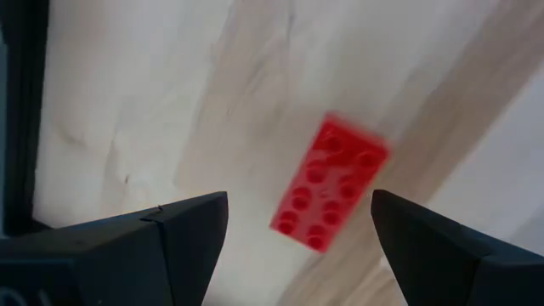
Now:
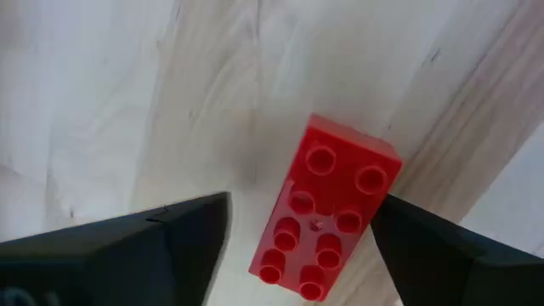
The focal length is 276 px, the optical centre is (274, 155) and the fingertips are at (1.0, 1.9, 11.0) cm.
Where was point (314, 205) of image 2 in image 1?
[323, 178]
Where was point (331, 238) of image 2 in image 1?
[334, 203]
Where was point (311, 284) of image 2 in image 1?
[316, 237]
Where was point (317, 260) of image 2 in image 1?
[322, 219]
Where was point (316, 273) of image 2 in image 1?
[320, 229]
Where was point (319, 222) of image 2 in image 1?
[326, 191]
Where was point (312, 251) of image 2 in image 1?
[319, 212]
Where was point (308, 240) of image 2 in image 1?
[317, 205]
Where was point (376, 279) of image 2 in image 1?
[366, 237]
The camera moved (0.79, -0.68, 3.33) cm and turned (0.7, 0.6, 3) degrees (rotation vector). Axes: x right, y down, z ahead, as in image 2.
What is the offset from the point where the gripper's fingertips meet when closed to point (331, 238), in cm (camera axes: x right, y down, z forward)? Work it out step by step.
Same point in image 1: (334, 203)
Lens distortion: small
With the camera's turn undone = (334, 203) rotated by (-0.7, -0.6, -3) degrees = (334, 203)
Shift in y = 203 - 238 = -35 px
Pixels from centre = 203 - 155 = 48 px
Depth = (focal length * move down - pixels from centre * move ahead) / shift = (276 * (-0.68) - 48 * 3.33) / (-35) = (-187.68 - 159.84) / (-35) = -347.52 / (-35) = 9.9 cm
Right of the camera = (x - centre x) * depth / focal length = (331 - 274) * 9.9 / 276 = 2.0 cm
Down from the camera = (y - centre y) * depth / focal length = (238 - 155) * 9.9 / 276 = 3.0 cm
Offset = (right, down, depth) - fingertips = (2.0, 3.0, 9.9) - (1.0, 1.9, 11.0) = (1.0, 1.1, -1.1) cm
Is that point where the fingertips would close? yes
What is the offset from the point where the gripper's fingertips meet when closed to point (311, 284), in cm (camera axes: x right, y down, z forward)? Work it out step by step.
Same point in image 1: (316, 237)
Lens distortion: small
With the camera's turn undone = (316, 237) rotated by (-0.7, -0.6, -3) degrees = (318, 238)
Shift in y = 238 - 284 = -46 px
Pixels from centre = 238 - 155 = 83 px
Depth = (focal length * move down - pixels from centre * move ahead) / shift = (276 * (-0.68) - 83 * 3.33) / (-46) = (-187.68 - 276.39) / (-46) = -464.07 / (-46) = 10.1 cm
Right of the camera = (x - centre x) * depth / focal length = (311 - 274) * 10.1 / 276 = 1.4 cm
Down from the camera = (y - centre y) * depth / focal length = (284 - 155) * 10.1 / 276 = 4.7 cm
Offset = (right, down, depth) - fingertips = (1.4, 4.7, 10.1) - (1.0, 1.9, 11.0) = (0.4, 2.8, -0.9) cm
Is that point where the fingertips would close? no
